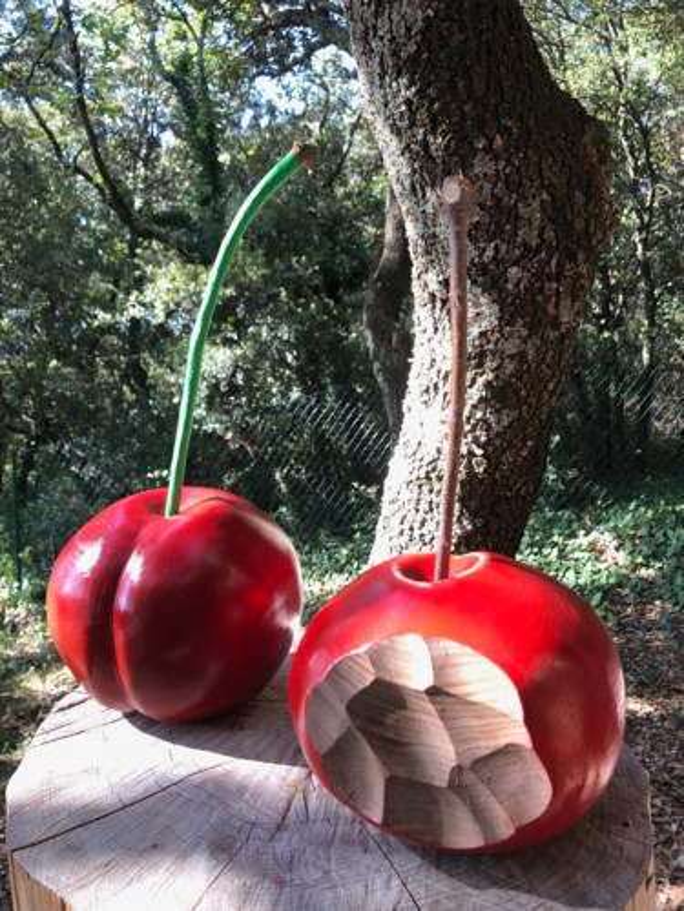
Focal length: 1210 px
Guess the length of the whole red cherry sculpture seen at (179, 571).
A. 75 cm
B. 109 cm
C. 52 cm
C. 52 cm
Compute the real length of the cherry stem seen at (456, 379).
A. 126 cm
B. 78 cm
C. 48 cm
D. 30 cm
D. 30 cm
Can you estimate how wide the whole red cherry sculpture seen at (179, 571) actually is?
A. 21 cm
B. 10 cm
A. 21 cm
How far off is the hollowed cherry sculpture seen at (460, 680) from whoever took this picture?
A. 191 cm
B. 130 cm
C. 281 cm
D. 89 cm
D. 89 cm
Give me the longest visible dimension of the hollowed cherry sculpture seen at (460, 680).
A. 13 cm
B. 25 cm
C. 97 cm
D. 50 cm
D. 50 cm
Quick check: width of the hollowed cherry sculpture seen at (460, 680)?
A. 25 cm
B. 45 cm
C. 83 cm
A. 25 cm
